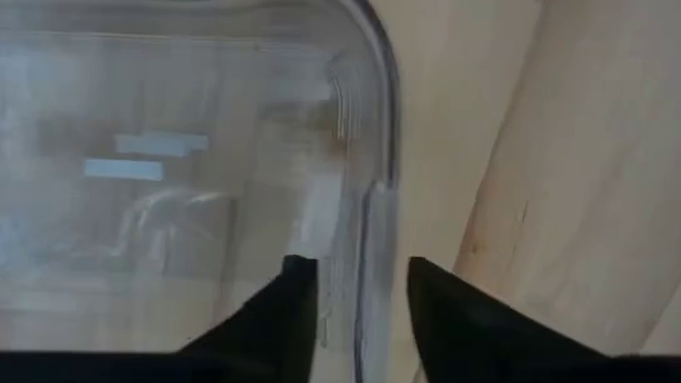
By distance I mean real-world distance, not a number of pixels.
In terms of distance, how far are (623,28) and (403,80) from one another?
0.374 feet

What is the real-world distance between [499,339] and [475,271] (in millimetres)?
200

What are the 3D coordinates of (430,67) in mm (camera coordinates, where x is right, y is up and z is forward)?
(48, 66, 220)

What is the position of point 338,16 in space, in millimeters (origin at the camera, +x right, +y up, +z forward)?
(-1, 91, 215)

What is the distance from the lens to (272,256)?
25.5 cm

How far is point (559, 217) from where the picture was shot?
0.241 m

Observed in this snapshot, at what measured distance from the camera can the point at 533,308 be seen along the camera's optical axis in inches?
10.18

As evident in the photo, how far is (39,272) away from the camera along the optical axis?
0.264 metres

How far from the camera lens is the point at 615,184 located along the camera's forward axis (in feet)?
0.767

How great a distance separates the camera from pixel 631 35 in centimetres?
21.2

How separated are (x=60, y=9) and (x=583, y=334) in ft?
1.213

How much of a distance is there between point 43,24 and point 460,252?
0.273 m

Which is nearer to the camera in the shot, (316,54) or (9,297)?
(316,54)

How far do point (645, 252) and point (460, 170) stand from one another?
126 millimetres

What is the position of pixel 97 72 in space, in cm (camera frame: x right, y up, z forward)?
(-13.7, 6.7, 22.7)

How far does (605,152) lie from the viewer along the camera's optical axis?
229 millimetres

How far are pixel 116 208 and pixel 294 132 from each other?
0.124 m

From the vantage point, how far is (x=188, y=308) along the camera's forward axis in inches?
10.54

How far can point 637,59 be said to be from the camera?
21.5 cm
